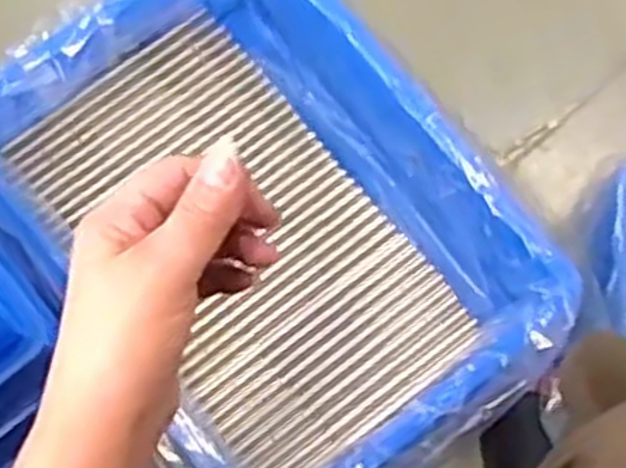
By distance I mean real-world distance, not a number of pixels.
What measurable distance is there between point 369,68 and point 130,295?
438mm

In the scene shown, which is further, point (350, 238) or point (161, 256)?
point (350, 238)

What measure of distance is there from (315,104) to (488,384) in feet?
0.991

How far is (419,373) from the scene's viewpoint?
0.740 meters

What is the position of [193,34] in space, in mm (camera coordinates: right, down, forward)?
(-98, -163, 821)

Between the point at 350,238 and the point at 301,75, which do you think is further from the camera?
the point at 301,75

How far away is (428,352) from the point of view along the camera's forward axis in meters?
0.745

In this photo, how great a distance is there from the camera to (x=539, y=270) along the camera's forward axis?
2.396 feet

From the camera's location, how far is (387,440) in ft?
2.226

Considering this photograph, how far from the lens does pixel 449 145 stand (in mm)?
755

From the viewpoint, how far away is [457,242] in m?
0.814

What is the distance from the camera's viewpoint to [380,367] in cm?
74.1

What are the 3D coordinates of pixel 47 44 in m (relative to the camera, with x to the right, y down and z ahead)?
(-0.202, -0.144, 0.759)

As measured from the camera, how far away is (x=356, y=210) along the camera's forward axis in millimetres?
788

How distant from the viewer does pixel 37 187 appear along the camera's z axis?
2.491ft

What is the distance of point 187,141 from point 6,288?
22.7cm

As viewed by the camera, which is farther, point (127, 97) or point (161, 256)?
point (127, 97)

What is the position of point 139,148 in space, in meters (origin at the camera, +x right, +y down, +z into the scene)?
(-0.136, -0.067, 0.784)

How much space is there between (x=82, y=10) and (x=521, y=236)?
377mm

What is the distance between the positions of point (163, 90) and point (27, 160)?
12.1 centimetres

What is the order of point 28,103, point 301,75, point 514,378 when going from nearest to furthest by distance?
point 514,378
point 28,103
point 301,75

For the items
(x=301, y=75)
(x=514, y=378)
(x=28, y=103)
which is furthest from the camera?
(x=301, y=75)

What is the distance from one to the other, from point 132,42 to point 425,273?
0.297m
